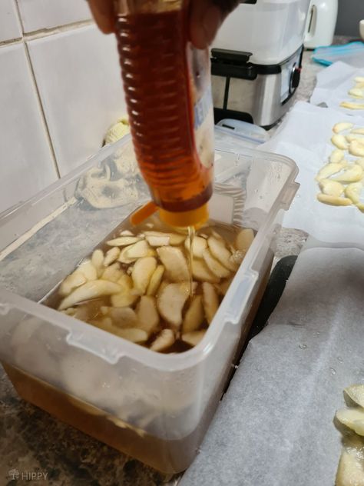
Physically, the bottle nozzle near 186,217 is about 0.037 m in length.
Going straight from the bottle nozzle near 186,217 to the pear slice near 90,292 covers 0.175 m.
